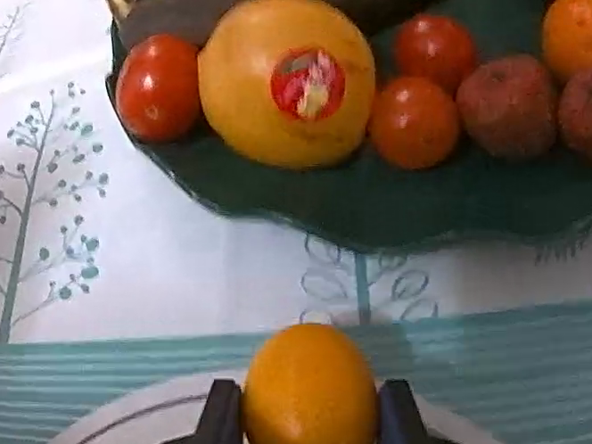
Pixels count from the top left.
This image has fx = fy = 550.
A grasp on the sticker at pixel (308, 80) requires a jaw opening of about 20 mm.
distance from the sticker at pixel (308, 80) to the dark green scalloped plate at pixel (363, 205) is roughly 38 mm
